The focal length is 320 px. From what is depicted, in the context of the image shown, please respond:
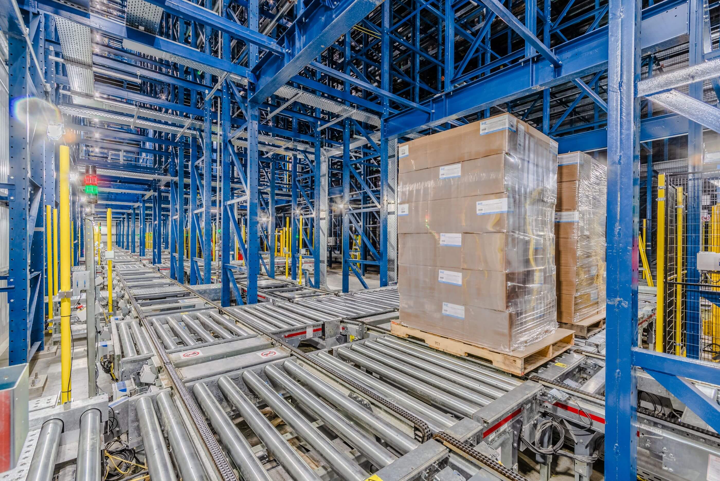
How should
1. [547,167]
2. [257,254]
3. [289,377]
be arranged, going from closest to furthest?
[289,377]
[547,167]
[257,254]

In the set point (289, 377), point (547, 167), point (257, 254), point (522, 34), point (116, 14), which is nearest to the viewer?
point (289, 377)

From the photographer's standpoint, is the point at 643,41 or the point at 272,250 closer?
the point at 643,41

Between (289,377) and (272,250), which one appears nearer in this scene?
(289,377)

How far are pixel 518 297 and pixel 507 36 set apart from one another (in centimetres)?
1052

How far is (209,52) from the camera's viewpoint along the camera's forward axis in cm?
657

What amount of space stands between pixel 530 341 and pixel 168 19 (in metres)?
12.2

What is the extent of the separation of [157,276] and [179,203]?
216cm

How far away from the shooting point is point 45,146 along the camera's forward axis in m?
5.23

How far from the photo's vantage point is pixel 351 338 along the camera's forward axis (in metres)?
4.17

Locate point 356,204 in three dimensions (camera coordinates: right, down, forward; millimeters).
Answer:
(-137, -1532, 13758)

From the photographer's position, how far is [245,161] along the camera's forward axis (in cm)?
1106

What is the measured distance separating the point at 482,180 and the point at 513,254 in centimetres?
64

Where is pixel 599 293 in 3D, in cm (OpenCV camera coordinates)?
(298, 66, 402)

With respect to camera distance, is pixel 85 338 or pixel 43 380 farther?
pixel 85 338

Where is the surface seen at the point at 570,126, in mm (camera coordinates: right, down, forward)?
(8115, -4407, 12422)

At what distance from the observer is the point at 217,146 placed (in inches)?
257

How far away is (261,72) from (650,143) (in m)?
11.1

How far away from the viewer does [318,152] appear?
7.97 meters

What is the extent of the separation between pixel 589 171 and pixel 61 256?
17.2ft

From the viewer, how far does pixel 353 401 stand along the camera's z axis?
206 centimetres

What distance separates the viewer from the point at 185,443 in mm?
1660

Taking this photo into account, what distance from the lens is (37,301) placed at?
497 cm
